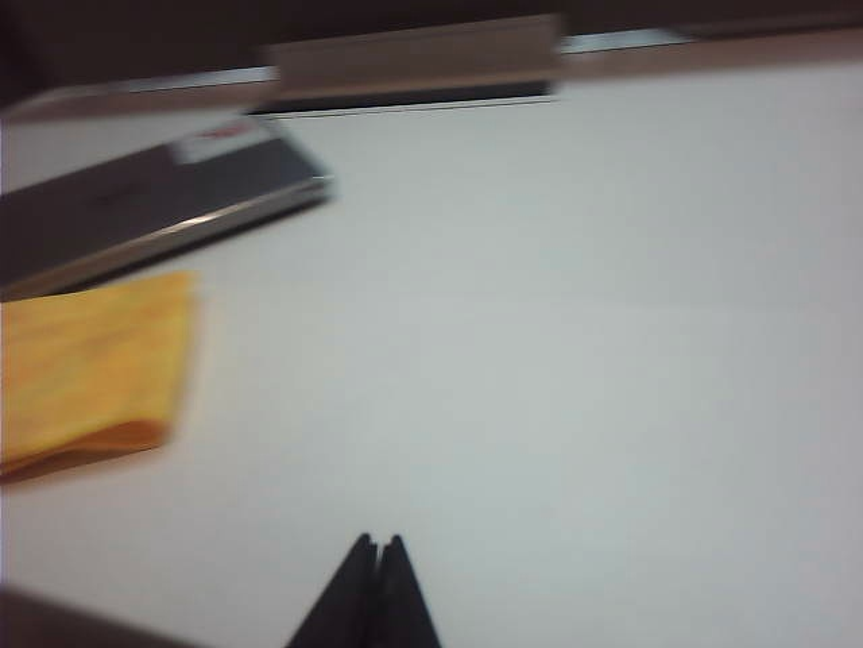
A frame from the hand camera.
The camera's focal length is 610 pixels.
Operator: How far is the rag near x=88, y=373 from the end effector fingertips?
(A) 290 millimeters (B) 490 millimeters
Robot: A
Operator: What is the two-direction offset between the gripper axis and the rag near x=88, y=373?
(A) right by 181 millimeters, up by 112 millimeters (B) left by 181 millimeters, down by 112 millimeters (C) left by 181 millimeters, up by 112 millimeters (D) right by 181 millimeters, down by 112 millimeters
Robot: B
